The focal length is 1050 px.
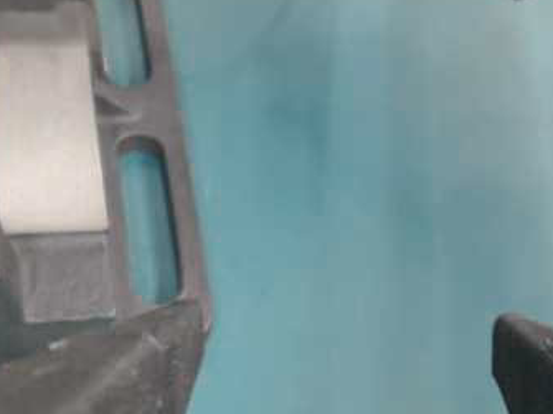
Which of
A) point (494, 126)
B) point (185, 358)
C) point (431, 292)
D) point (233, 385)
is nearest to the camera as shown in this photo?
point (185, 358)

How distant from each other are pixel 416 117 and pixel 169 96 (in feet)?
0.336

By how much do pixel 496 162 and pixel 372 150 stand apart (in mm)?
52

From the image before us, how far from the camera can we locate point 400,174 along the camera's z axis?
413 millimetres

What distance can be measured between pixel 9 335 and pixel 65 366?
20.5 cm

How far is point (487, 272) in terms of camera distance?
1.297 feet

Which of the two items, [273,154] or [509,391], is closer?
[509,391]

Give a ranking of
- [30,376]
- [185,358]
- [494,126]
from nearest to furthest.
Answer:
1. [30,376]
2. [185,358]
3. [494,126]

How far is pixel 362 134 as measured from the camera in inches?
16.59

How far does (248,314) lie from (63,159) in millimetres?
82

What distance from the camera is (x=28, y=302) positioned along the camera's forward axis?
316 millimetres

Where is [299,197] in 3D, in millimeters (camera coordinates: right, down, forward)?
(9, -4, 399)

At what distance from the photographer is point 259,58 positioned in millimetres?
432

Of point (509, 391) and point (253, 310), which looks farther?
point (253, 310)

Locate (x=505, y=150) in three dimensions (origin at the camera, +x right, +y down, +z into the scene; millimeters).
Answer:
(95, -23, 431)

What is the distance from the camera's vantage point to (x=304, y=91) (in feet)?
1.403

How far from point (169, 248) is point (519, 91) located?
0.175 m

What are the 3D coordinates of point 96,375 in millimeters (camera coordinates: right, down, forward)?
(-20, 18, 116)

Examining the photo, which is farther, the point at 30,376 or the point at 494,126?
the point at 494,126

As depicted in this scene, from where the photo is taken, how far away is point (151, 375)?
12.9cm

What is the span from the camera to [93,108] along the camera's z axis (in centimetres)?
36.3

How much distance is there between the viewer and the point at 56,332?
32.2cm

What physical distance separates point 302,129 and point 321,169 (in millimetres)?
19
